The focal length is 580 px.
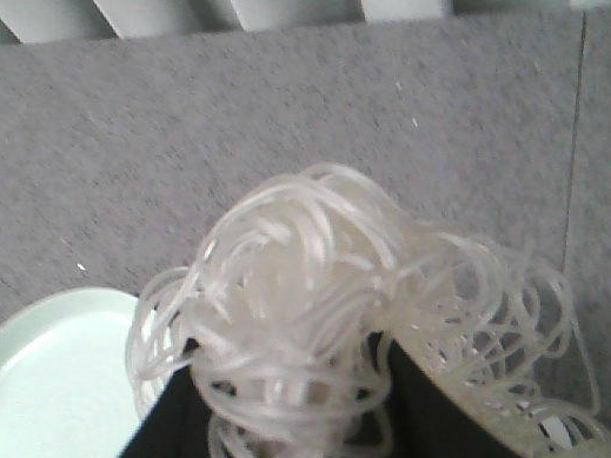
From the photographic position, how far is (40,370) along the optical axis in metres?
0.371

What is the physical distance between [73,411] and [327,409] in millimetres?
308

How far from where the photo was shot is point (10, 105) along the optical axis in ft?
1.819

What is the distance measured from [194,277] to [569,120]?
30.2 cm

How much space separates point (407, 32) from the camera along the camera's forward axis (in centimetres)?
44.0

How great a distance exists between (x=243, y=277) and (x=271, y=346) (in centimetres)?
2.1

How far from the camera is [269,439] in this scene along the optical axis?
3.39 inches

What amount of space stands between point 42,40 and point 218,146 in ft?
0.964

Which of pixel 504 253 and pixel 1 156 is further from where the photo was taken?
pixel 1 156

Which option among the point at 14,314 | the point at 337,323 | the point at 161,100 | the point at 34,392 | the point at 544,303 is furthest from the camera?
the point at 161,100

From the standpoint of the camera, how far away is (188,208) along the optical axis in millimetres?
414

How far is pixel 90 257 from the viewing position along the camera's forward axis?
0.417 m

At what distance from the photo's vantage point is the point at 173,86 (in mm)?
493

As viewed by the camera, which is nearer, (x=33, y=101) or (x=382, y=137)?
(x=382, y=137)

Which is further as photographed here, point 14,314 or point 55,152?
point 55,152

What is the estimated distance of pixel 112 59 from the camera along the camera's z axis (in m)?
0.541

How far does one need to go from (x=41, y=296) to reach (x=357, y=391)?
37.5cm

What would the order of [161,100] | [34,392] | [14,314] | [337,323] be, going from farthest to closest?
[161,100], [14,314], [34,392], [337,323]

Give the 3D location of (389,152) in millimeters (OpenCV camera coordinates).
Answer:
(56, -51, 390)

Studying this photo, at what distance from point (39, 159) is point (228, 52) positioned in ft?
0.623

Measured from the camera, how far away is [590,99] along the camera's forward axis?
14.33 inches

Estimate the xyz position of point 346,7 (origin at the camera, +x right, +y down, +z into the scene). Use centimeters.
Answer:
(3.5, -18.9, 49.7)

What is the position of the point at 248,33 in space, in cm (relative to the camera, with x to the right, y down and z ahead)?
(-4.9, -16.8, 49.6)
